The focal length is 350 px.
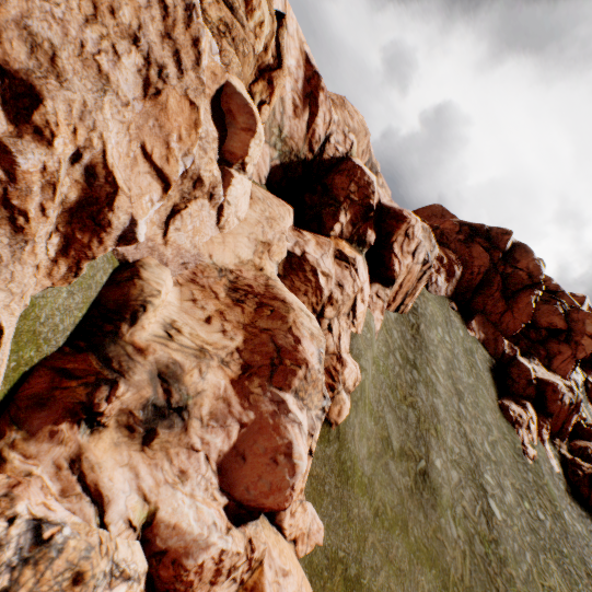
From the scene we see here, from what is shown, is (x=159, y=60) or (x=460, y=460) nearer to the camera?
(x=159, y=60)

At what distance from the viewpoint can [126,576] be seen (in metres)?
5.96

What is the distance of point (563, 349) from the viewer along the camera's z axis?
45.8m

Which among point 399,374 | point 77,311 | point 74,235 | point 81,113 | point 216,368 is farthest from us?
point 399,374

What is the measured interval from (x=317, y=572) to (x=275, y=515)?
3450mm

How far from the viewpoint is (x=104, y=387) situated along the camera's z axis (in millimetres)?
6696

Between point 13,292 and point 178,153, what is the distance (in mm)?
3906

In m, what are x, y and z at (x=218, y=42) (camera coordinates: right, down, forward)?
(-2.56, -8.44, 12.19)

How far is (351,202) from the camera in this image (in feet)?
65.3

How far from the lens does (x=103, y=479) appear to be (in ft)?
20.8

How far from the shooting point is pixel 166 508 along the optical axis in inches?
274

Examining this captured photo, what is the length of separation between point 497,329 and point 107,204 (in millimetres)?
44344

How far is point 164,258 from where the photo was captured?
10.00 metres

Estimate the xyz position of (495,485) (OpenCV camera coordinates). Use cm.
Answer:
(1485, 1411, 2490)

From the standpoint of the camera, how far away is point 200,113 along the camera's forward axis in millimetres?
7325

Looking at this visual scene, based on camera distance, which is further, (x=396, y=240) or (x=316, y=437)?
(x=396, y=240)

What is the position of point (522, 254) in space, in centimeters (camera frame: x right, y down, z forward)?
(2755, -497, 4171)

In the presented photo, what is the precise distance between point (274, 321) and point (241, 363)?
174 cm

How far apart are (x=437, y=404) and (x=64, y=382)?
2319 cm

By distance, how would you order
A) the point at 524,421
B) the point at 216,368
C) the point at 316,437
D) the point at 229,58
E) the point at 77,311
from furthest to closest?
1. the point at 524,421
2. the point at 229,58
3. the point at 316,437
4. the point at 216,368
5. the point at 77,311

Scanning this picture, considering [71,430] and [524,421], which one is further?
[524,421]

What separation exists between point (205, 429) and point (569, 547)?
35.5 meters

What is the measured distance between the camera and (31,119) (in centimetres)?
528
